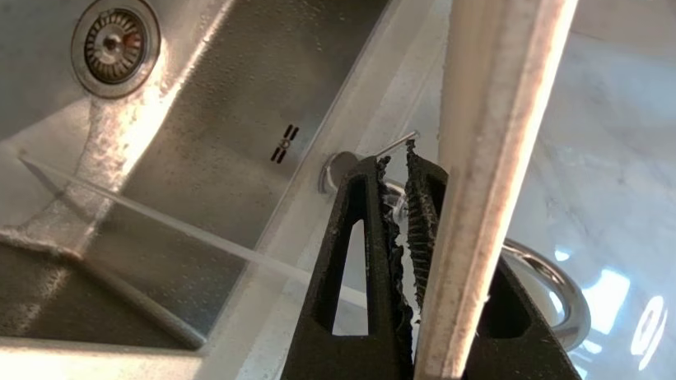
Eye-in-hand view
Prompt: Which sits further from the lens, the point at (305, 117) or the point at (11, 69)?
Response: the point at (305, 117)

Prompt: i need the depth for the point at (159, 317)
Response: roughly 56.5 cm

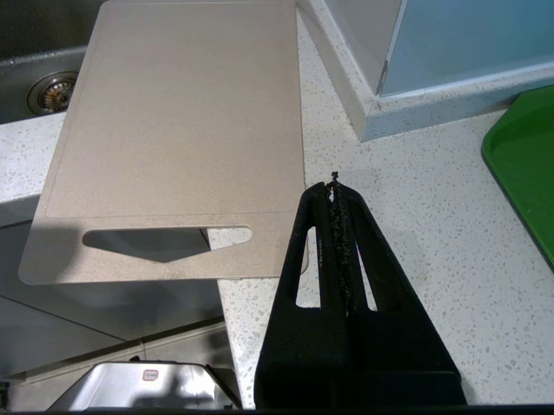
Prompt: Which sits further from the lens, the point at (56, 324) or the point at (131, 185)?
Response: the point at (56, 324)

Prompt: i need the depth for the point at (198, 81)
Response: roughly 42.1 cm

